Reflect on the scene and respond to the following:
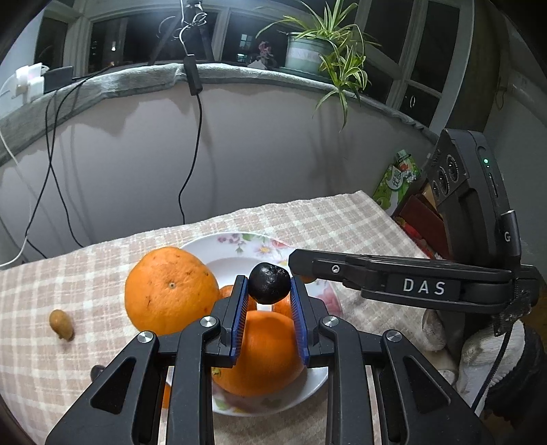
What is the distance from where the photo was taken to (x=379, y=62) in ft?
3.525

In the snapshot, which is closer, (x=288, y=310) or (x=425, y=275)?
(x=425, y=275)

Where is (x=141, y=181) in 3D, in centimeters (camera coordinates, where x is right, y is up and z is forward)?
(-23.9, 8.7, 33.3)

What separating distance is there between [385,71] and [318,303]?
190.7 centimetres

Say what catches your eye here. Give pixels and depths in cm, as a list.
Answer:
- grey wall (273,154): 44.3 cm

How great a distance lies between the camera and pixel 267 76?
0.990 feet

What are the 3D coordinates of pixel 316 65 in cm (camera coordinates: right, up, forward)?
(10.6, 36.9, 36.5)

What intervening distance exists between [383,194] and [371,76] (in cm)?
124.0

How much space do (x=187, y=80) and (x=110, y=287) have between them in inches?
11.70

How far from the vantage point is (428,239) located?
63.4 cm

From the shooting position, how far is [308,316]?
0.083 m

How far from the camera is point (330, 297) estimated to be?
0.191 m

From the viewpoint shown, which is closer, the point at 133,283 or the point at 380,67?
the point at 133,283

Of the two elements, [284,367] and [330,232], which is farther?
[330,232]

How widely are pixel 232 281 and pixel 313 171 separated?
418 millimetres

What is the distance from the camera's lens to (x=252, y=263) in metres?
0.222

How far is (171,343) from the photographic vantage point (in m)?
0.068

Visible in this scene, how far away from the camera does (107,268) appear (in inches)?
7.41
